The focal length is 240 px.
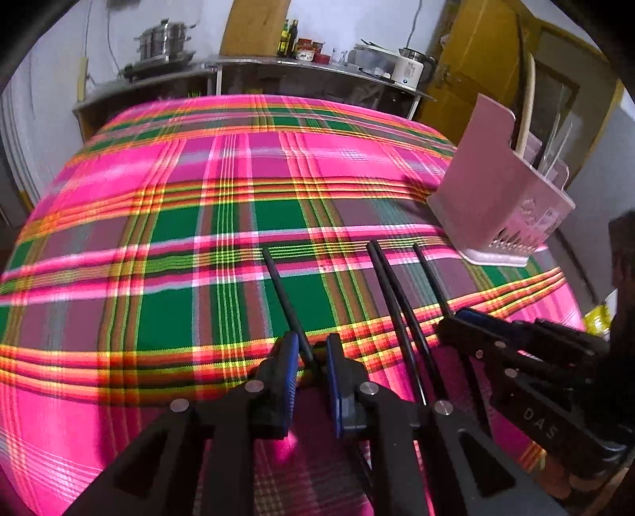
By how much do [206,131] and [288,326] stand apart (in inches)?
10.68

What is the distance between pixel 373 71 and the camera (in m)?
0.98

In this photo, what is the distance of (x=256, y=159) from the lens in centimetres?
22.0

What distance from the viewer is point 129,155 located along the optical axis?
0.652ft

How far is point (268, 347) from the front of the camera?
0.12 metres

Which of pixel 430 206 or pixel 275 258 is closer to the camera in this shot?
pixel 275 258

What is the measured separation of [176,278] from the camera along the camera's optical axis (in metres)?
0.13

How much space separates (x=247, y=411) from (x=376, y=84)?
1.66 meters

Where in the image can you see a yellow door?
(476, 59)

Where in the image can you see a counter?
(284, 61)

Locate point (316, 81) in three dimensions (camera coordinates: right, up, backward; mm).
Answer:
(6, 1163, -1103)

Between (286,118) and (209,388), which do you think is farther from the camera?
(286,118)

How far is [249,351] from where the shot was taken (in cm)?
12.1

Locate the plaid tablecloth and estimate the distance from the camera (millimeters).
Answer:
(198, 222), 162 millimeters

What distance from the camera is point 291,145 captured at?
24.9cm

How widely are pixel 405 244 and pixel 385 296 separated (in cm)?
5.8

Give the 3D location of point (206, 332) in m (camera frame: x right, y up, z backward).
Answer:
(-0.059, -0.029, -0.121)

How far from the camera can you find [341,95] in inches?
47.08

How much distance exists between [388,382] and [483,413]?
0.08 m

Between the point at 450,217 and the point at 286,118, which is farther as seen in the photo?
the point at 286,118
